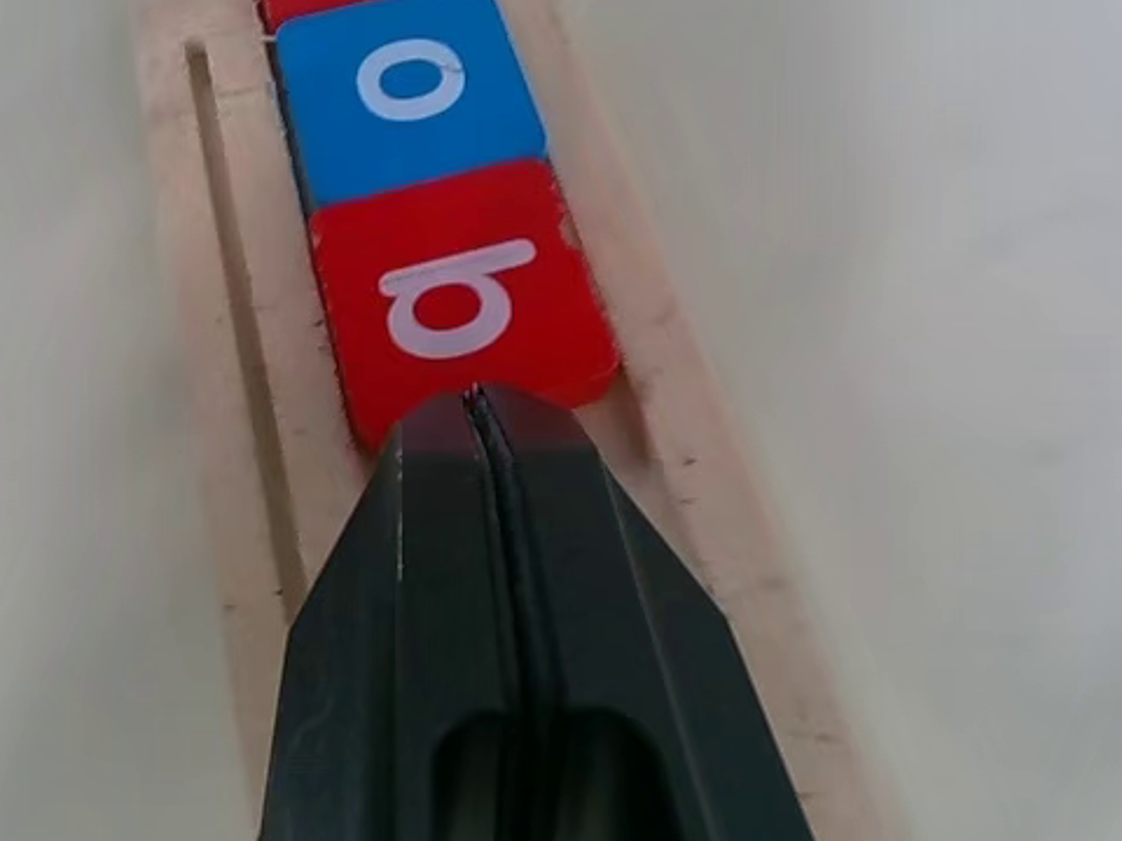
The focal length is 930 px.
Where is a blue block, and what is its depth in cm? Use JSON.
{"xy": [405, 87], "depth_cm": 12.2}
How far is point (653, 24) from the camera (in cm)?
14.4
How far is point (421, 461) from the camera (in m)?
0.075
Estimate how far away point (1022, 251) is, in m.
0.124
